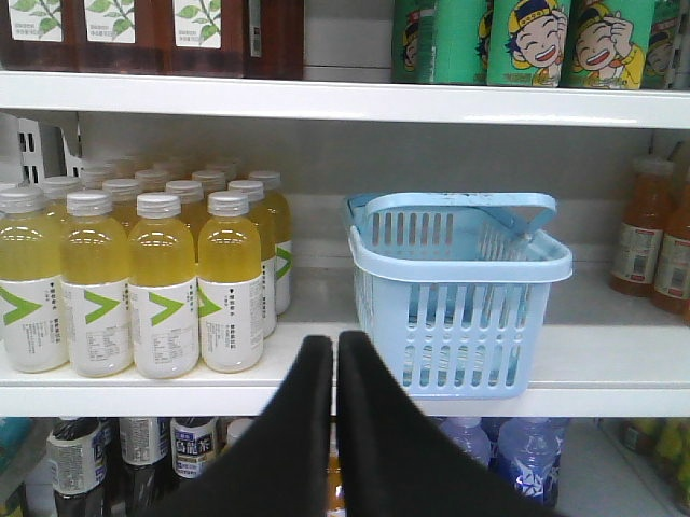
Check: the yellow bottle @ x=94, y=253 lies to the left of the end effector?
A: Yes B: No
A
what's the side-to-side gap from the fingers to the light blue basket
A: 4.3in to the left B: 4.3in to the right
B
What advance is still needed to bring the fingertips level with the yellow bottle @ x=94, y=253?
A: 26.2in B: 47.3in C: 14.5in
C
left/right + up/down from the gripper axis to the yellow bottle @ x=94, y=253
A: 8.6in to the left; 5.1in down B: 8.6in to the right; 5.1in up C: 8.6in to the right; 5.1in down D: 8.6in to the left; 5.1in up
A
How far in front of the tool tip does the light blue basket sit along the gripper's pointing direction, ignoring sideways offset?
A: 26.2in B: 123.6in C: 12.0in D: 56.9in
C
